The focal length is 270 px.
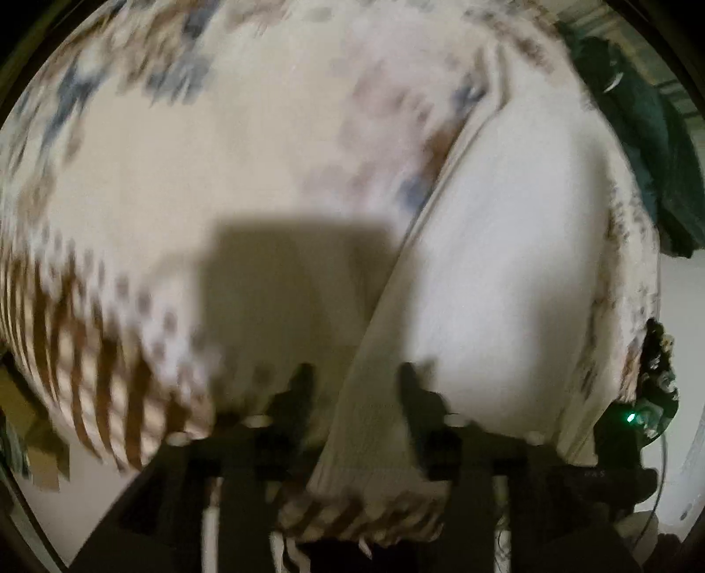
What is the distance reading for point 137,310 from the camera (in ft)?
0.353

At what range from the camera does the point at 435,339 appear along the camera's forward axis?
137mm

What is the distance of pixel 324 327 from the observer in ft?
0.459

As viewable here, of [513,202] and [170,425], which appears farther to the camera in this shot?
[513,202]

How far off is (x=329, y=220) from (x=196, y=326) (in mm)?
88

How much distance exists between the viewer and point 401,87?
15.5 centimetres

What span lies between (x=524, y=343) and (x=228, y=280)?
6.83 inches

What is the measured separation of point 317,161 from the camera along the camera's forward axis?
131mm

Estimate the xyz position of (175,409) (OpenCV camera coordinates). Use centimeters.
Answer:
(-9.6, 6.1, 11.4)

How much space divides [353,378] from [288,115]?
15.1 cm

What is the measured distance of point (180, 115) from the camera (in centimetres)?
11.1

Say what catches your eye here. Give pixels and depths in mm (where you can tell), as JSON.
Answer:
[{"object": "garment", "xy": [272, 145], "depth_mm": 125}, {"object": "dark green cloth", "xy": [647, 145]}]

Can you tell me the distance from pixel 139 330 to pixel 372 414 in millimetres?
132

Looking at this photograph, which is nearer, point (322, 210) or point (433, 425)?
point (433, 425)

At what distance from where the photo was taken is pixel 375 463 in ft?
0.433

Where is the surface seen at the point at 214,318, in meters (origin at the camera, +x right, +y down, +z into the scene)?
(-0.069, 0.011, 0.123)

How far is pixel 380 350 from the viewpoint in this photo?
0.439ft
